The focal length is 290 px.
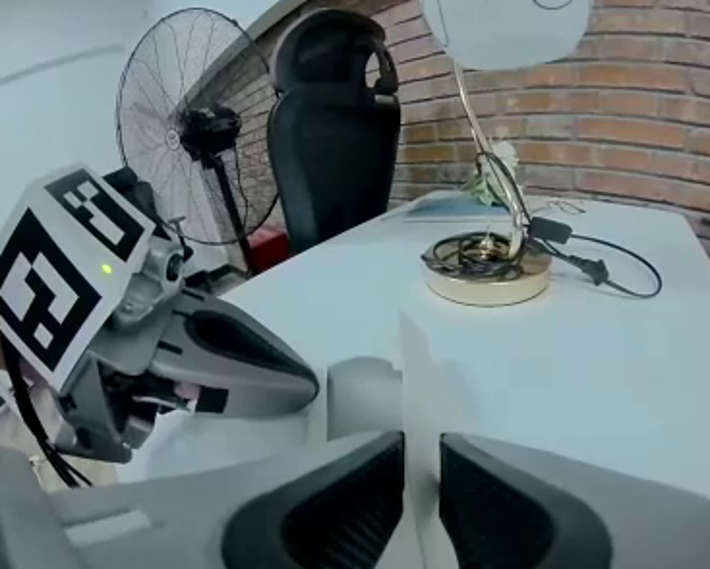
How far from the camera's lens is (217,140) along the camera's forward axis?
0.940 m

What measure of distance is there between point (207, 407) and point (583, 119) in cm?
76.0

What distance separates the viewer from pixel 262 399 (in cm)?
17.0

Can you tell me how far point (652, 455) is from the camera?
0.318ft

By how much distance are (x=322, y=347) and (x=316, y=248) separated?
0.276m

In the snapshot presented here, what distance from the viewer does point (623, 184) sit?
443 mm

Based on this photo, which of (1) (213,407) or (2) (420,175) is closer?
(1) (213,407)

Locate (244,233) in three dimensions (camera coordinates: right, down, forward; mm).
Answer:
(-443, -202, 1180)

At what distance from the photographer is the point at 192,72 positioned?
139.1cm

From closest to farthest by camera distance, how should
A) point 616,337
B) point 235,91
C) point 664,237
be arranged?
point 616,337, point 664,237, point 235,91

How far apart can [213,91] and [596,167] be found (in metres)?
1.970

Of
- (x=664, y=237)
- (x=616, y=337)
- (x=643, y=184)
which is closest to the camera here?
(x=616, y=337)

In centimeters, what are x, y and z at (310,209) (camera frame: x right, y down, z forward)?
(-7.8, -12.7, 50.7)

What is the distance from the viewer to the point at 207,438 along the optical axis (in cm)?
20.7

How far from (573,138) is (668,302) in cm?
48.5

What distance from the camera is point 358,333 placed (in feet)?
0.920

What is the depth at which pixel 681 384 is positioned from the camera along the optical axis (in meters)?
0.120

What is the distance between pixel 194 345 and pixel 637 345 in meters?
0.317

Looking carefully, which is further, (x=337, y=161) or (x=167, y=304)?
(x=337, y=161)

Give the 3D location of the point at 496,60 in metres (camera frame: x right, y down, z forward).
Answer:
(0.101, -0.179, 0.180)

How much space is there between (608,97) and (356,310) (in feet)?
2.143

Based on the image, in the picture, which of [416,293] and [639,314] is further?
[416,293]

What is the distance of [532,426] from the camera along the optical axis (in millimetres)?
147
